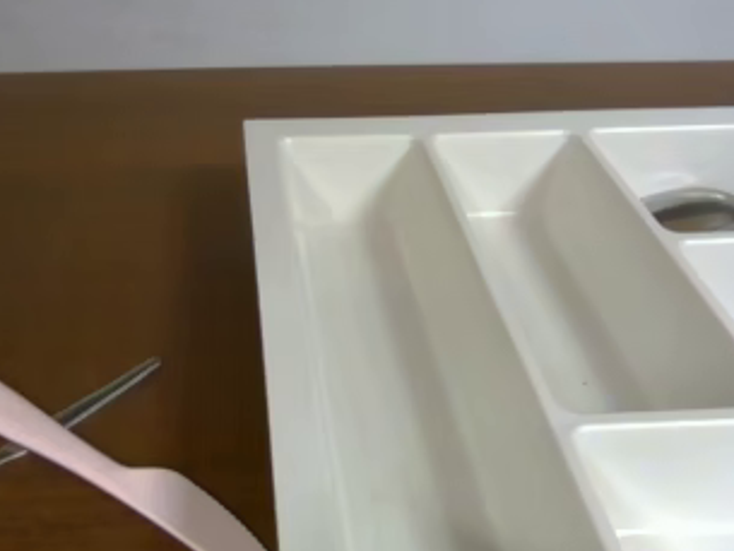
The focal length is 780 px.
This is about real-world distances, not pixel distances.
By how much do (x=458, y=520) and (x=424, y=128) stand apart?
21.6cm

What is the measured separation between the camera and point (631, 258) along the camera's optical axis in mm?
372

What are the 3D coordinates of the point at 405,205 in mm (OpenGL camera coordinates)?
(18, 36, -418)

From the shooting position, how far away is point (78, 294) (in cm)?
37.3

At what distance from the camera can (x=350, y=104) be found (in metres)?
0.56

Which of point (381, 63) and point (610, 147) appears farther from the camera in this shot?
point (381, 63)

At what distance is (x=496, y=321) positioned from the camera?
0.31m

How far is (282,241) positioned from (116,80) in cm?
31.7

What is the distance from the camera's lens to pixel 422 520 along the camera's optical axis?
0.29m

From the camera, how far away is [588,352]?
14.56 inches

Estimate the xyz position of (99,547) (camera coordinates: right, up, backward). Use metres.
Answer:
(-0.094, -0.096, -0.261)

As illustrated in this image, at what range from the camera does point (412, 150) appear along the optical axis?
16.48 inches

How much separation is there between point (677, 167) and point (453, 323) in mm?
189

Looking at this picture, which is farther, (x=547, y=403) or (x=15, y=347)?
(x=15, y=347)

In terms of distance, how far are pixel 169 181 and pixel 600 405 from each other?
272mm

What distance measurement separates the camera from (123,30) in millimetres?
576

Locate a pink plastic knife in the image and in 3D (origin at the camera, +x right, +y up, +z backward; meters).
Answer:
[111,487], at (-0.095, -0.079, -0.279)
